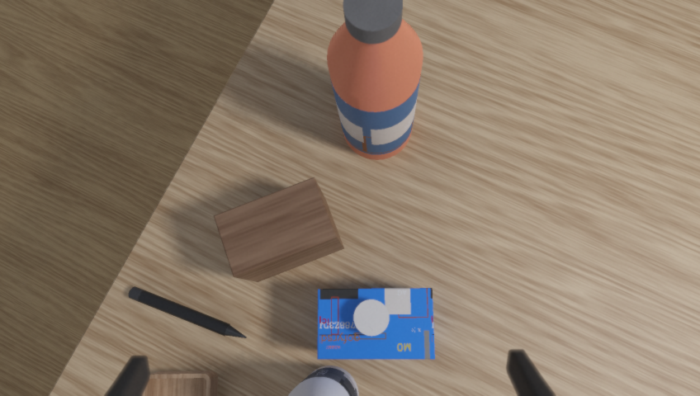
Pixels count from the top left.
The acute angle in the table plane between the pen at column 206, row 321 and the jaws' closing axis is 21°.
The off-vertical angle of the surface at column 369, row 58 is 24°.
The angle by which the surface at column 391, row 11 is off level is 0°.
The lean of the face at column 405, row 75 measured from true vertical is 24°.
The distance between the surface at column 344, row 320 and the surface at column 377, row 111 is 139 mm.
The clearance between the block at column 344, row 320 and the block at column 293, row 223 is 27 mm.
